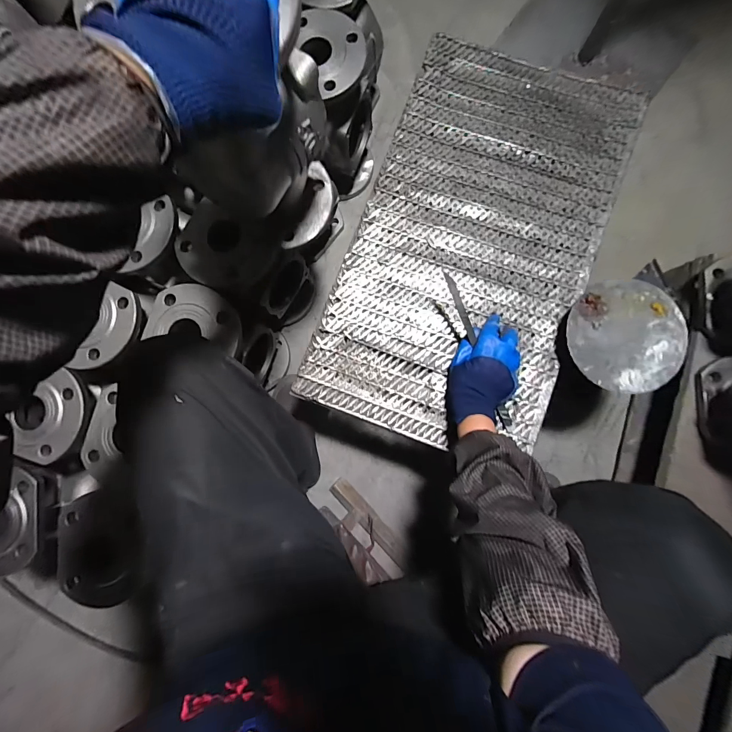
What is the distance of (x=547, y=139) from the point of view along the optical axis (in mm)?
585

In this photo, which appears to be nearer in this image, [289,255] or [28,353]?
[28,353]

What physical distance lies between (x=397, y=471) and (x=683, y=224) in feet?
2.778

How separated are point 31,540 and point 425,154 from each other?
0.865m

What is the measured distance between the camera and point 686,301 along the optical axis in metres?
0.642

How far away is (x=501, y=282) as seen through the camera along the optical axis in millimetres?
574

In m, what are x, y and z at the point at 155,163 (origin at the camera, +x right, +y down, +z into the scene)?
(-0.108, -0.104, 0.176)

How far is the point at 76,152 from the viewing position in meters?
0.148

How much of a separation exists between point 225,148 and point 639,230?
92.8 centimetres

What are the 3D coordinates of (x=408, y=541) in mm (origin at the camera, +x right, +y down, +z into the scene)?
(88, 361, 706)

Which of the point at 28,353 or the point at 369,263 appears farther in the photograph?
the point at 369,263

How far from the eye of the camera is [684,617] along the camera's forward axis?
0.280m

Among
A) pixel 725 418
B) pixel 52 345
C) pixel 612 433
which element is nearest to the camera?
pixel 52 345

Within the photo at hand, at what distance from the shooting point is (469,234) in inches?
23.04

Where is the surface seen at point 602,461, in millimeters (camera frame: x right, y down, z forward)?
(497, 200, 719)

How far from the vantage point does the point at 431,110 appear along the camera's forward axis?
1.968 ft

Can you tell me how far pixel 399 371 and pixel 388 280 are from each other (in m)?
0.156

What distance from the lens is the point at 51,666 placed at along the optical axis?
755 mm

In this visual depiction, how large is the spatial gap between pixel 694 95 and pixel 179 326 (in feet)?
3.808

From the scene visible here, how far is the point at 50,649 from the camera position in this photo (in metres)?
0.759

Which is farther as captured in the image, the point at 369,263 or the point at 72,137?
the point at 369,263

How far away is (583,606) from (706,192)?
96.2 cm

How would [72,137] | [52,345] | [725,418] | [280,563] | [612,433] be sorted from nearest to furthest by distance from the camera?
[72,137] → [52,345] → [280,563] → [725,418] → [612,433]
